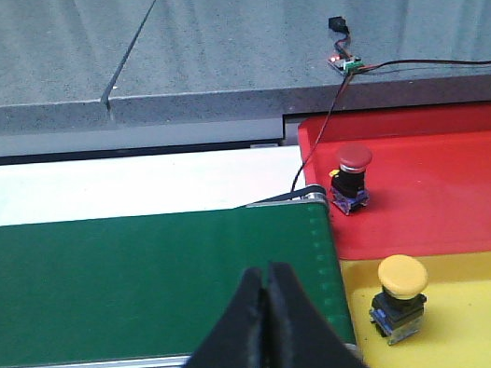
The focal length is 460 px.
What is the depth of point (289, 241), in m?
0.401
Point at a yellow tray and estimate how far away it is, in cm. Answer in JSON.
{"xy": [485, 350], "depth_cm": 38.2}
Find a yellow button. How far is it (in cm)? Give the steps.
Pixel: (402, 275)
Endpoints: (385, 258), (419, 292)
Size in the image = √((419 - 385)² + (292 - 258)²) = 48 px
True size ≈ 3.7 cm
Distance from the camera = focal length × true size / size in the image = 460 × 3.7 / 48 = 35.5 cm
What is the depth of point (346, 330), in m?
0.332
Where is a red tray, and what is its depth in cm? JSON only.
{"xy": [465, 178], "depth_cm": 54.9}
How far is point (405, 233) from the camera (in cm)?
48.7
